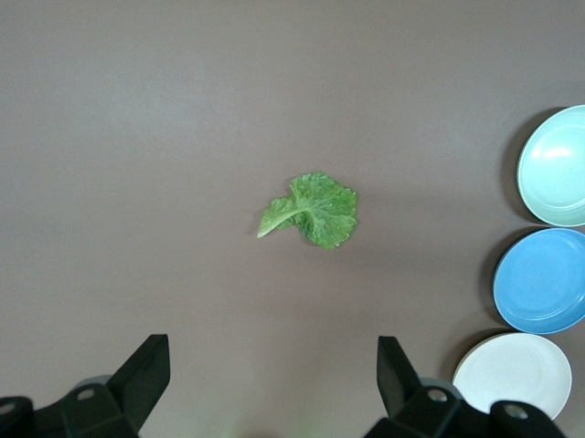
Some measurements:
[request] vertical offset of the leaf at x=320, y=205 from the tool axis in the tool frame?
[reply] 2.1 in up
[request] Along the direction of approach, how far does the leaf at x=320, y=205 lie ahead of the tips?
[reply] 16.8 in
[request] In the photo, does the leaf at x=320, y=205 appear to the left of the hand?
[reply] Nope
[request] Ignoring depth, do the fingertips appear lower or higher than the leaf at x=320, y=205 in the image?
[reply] Lower
